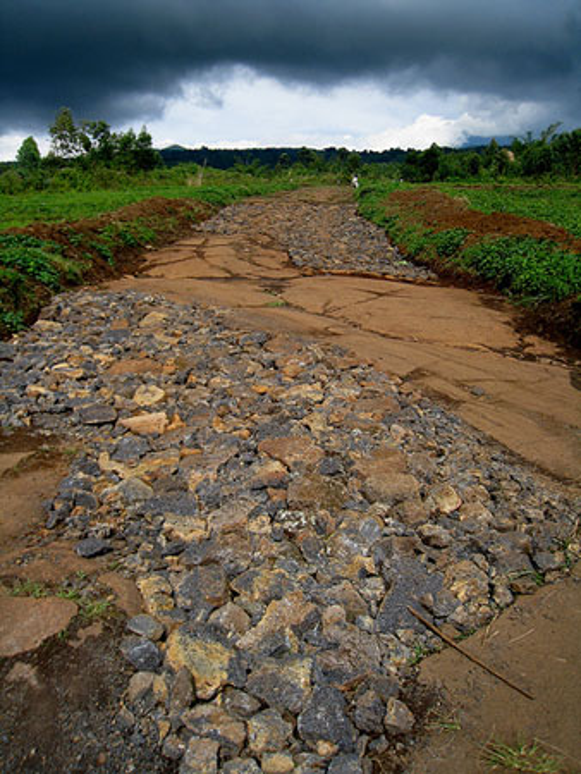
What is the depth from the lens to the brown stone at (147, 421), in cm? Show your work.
Opposite edges: (120, 423), (168, 422)
Actual size across the view ≈ 34.2 cm
Size in the image = √((168 − 120)² + (423 − 422)²) = 48 px
Focal length ≈ 500 px
Depth = focal length × actual size / size in the image = 500 × 34.2 / 48 = 356.2 cm
